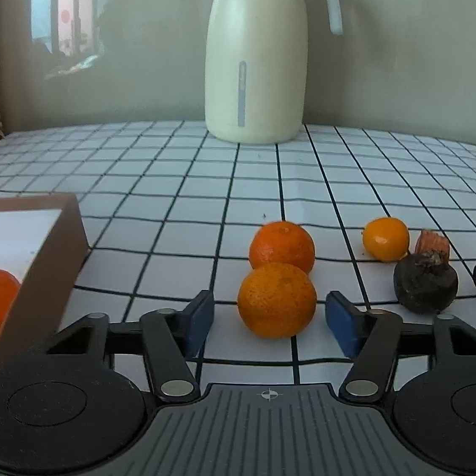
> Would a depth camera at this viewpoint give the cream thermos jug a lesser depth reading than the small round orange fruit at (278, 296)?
no
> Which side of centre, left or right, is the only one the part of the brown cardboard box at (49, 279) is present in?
left
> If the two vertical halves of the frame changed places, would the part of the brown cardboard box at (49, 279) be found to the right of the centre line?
yes
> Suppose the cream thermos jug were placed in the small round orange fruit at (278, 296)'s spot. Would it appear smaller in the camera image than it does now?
no
